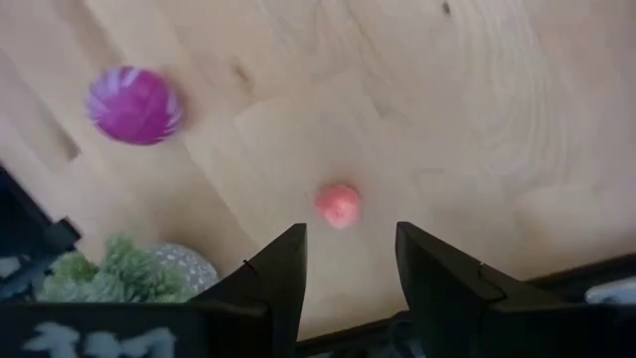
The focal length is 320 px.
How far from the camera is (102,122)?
0.652 feet

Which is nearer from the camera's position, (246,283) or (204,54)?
(246,283)

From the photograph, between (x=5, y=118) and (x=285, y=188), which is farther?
(x=5, y=118)

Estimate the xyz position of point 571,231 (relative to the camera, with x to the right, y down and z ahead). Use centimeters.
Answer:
(16.6, 3.3, 20.9)

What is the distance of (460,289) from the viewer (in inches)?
2.55

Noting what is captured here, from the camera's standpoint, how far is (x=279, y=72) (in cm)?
21.0

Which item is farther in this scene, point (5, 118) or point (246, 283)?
point (5, 118)

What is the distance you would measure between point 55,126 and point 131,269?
15.6cm

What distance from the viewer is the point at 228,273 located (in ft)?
0.955

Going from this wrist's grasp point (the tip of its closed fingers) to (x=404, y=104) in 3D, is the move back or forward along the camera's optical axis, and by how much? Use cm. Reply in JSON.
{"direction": "forward", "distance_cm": 9.2}

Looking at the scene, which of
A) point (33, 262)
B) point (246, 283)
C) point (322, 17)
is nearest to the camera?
point (246, 283)

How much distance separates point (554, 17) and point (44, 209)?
1.416 feet

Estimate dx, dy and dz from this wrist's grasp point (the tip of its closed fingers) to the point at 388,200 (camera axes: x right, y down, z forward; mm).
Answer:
(38, -5, 120)

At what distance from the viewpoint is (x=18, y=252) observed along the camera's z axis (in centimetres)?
32.1

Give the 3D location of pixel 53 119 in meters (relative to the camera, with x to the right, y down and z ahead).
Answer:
(-0.222, -0.051, 0.266)

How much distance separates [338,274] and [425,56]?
0.576ft

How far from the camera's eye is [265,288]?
6.3cm

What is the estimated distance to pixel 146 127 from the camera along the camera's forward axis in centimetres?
20.4

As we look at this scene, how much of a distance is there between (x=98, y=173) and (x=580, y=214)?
0.368 meters

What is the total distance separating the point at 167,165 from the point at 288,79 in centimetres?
12.6

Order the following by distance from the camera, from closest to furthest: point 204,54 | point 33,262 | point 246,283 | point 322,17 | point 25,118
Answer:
point 246,283 → point 322,17 → point 204,54 → point 25,118 → point 33,262

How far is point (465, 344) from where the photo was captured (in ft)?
0.210

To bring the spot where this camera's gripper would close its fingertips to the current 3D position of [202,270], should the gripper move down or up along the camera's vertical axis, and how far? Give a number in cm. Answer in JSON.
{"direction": "down", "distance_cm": 5.5}

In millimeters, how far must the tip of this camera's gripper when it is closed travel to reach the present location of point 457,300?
47

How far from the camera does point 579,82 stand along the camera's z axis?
6.93 inches

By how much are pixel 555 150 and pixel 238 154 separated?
20.8cm

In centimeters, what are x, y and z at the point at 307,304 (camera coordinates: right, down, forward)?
(-1.1, 11.0, 28.5)
